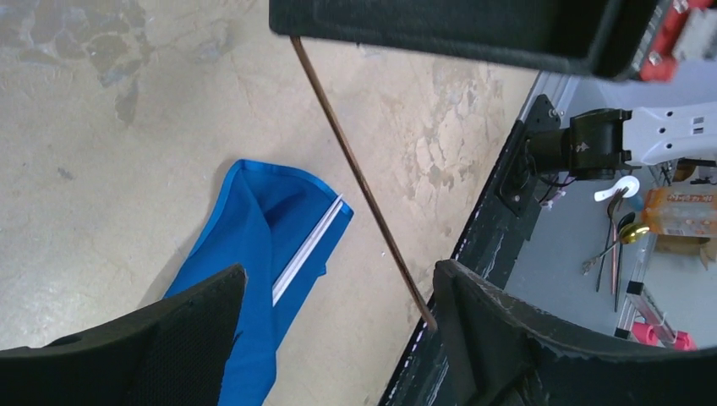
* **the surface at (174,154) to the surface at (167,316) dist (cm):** 23.5
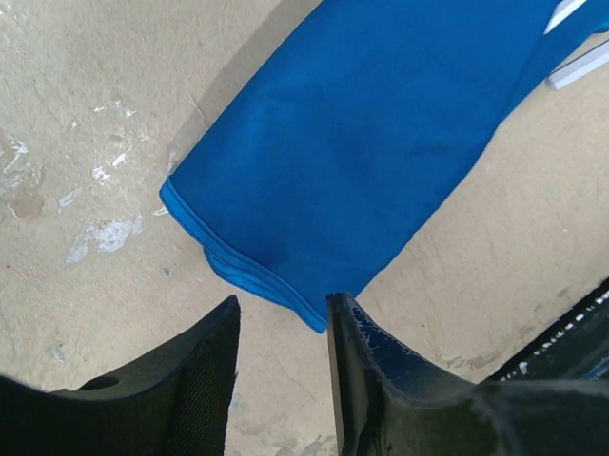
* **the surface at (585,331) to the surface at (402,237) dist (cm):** 19.3
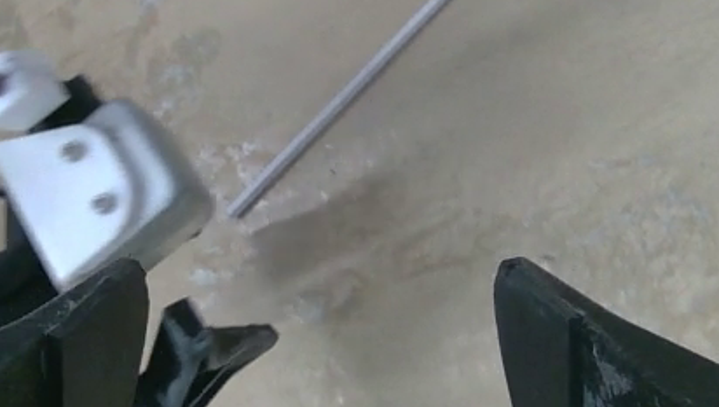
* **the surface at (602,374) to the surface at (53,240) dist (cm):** 16.0
